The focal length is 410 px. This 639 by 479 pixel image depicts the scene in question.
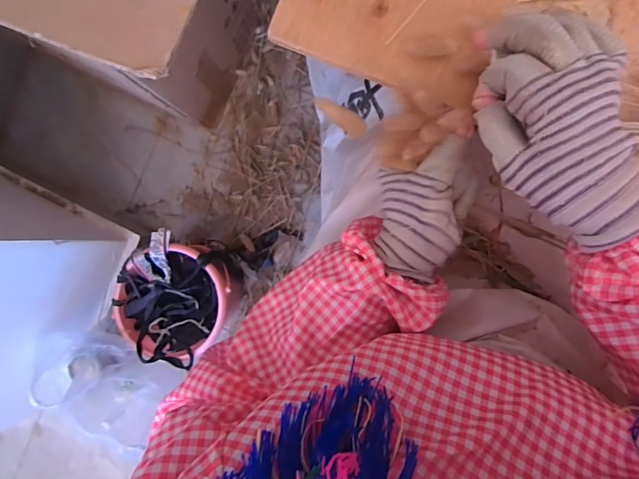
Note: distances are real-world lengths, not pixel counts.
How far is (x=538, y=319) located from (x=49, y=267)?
2.387 ft

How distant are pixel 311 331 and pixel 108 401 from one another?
717 millimetres

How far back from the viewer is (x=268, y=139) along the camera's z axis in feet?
3.088

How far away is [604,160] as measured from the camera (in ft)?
0.773

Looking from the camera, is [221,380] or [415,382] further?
[221,380]

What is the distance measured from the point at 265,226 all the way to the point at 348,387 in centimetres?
71.0

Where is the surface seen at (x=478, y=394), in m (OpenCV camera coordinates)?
(0.103, 0.100, 0.269)

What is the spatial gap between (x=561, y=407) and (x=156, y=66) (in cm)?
38.9

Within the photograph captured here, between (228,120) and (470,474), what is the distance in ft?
2.883

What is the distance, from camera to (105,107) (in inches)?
41.35

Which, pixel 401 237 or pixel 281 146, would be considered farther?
pixel 281 146

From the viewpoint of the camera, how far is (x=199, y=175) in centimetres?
95.8

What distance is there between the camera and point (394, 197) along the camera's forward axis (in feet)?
1.094

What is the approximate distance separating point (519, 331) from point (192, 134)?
2.707 feet

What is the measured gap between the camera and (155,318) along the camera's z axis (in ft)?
2.557

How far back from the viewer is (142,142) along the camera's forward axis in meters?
0.988

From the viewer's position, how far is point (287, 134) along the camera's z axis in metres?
0.938

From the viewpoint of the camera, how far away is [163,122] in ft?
3.190

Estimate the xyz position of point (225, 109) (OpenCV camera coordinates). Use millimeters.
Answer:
(-223, -307, 952)

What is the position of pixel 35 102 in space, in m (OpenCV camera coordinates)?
(-0.749, -0.360, 1.044)

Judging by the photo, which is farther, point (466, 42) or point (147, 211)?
point (147, 211)

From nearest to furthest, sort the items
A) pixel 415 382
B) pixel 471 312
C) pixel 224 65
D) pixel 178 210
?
pixel 415 382 < pixel 471 312 < pixel 224 65 < pixel 178 210

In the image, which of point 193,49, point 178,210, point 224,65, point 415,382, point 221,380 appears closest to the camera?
point 415,382
